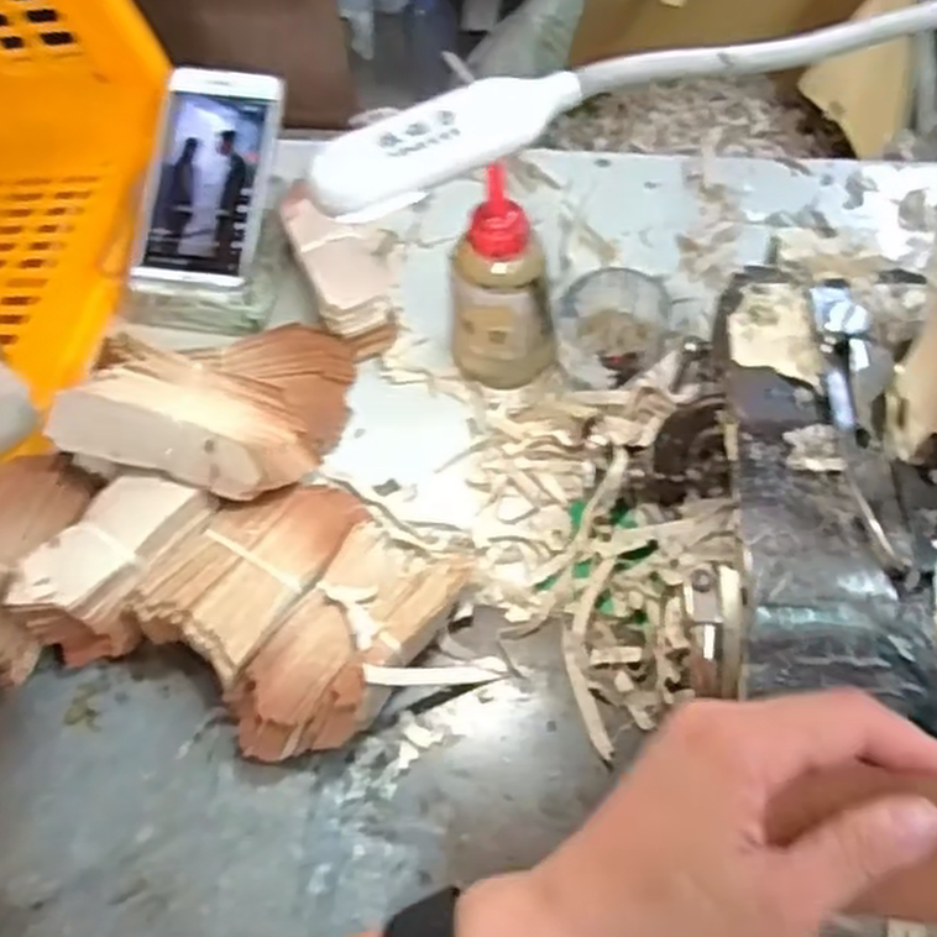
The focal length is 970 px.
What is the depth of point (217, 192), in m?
0.623
